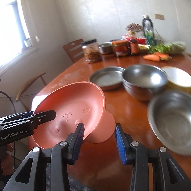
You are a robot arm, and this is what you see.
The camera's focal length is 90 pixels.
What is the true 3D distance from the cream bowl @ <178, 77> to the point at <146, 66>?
12.9 centimeters
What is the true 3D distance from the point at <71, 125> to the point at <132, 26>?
115.1 centimeters
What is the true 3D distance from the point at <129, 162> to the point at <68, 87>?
17.1 centimeters
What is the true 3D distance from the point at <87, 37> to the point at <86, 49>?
99.6 centimeters
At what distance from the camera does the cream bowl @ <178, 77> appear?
21.4 centimeters
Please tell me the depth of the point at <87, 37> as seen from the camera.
124.9 centimeters
